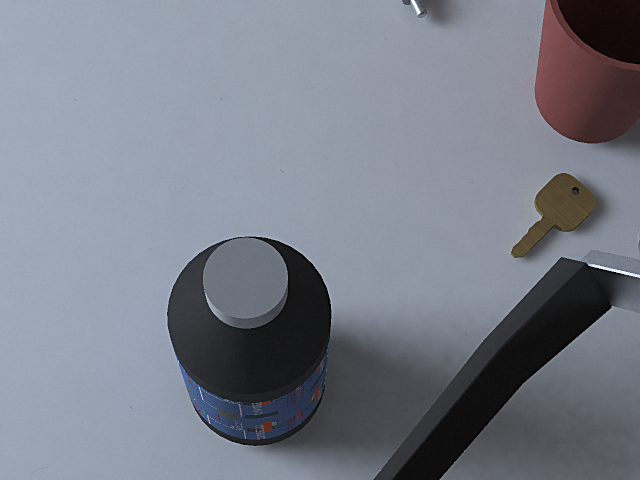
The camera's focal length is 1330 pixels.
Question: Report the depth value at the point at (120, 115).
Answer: 65.2 cm.

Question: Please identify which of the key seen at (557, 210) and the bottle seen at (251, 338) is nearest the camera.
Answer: The bottle.

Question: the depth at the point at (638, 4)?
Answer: 62.6 cm.

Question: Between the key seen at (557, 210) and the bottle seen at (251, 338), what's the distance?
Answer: 21.1 cm.

